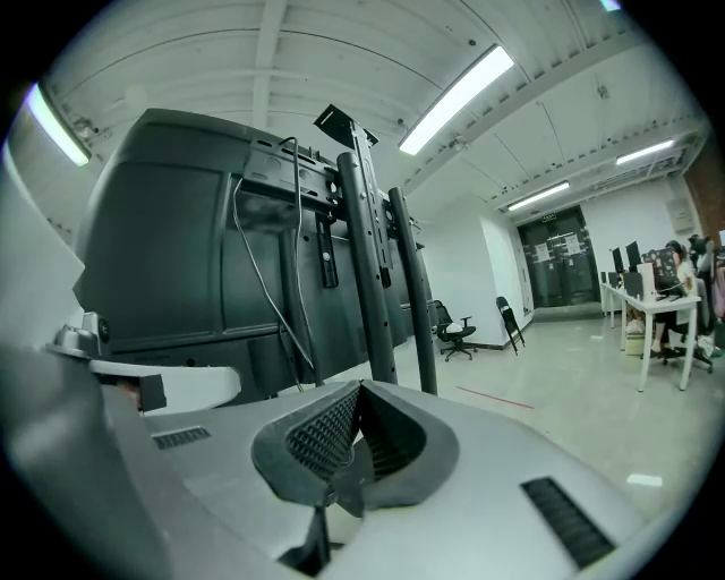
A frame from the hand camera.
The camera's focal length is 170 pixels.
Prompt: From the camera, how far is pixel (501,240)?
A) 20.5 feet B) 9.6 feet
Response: B)

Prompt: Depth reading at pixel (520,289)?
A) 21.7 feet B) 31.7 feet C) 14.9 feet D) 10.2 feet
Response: D)

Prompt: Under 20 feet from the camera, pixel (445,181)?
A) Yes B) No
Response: A)

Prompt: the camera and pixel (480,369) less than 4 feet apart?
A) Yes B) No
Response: B)

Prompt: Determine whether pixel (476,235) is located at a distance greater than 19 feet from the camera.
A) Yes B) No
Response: B)

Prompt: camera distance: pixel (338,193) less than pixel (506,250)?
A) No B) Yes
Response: B)

